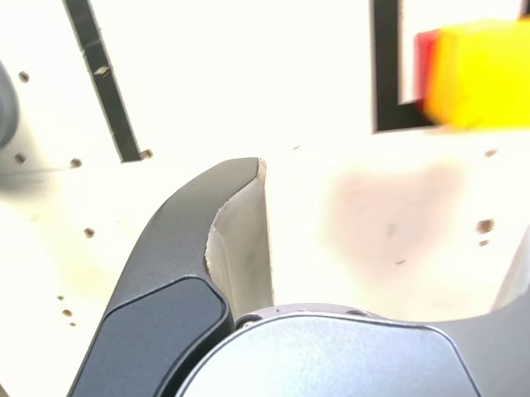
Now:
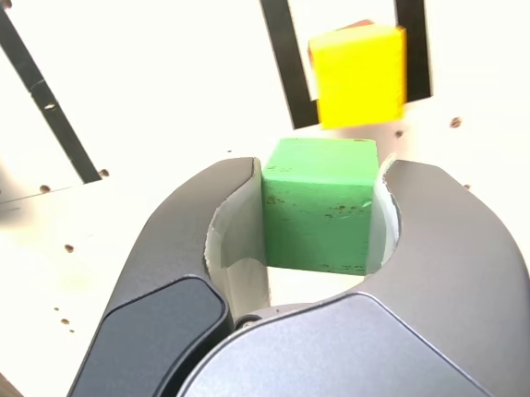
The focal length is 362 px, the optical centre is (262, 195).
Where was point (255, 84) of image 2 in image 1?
[342, 76]
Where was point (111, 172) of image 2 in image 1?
[155, 153]
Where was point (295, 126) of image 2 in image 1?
[378, 129]
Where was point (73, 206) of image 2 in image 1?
[104, 186]
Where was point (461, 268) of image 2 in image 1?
out of view
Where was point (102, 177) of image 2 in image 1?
[143, 158]
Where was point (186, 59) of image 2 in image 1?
[270, 37]
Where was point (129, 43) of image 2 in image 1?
[209, 11]
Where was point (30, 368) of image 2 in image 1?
[17, 359]
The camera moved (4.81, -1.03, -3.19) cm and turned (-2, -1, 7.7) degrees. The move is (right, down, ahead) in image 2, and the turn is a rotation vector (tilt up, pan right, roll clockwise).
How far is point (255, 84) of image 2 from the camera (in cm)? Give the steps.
Match in image 1: (342, 76)
Lens distortion: small
Without the rotation = (342, 76) rotated by (2, 1, -7.7) degrees = (332, 51)
Parallax in x = 332 - 255 = 77 px
Pixels from centre = 332 - 262 = 70 px
Depth = (focal length * move right - pixels from centre * move ahead) / parallax = (362 * 4.81 - 70 * (-3.19)) / 77 = (1741.22 - (-223.3)) / 77 = 1964.52 / 77 = 25.5 cm
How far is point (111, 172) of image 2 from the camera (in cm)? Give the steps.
Match in image 1: (155, 153)
Lens distortion: small
Without the rotation = (155, 153) rotated by (2, 1, -7.7) degrees = (156, 155)
Parallax in x = 156 - 111 = 45 px
Pixels from centre = 156 - 262 = -106 px
Depth = (focal length * move right - pixels from centre * move ahead) / parallax = (362 * 4.81 - (-106) * (-3.19)) / 45 = (1741.22 - 338.14) / 45 = 1403.08 / 45 = 31.2 cm
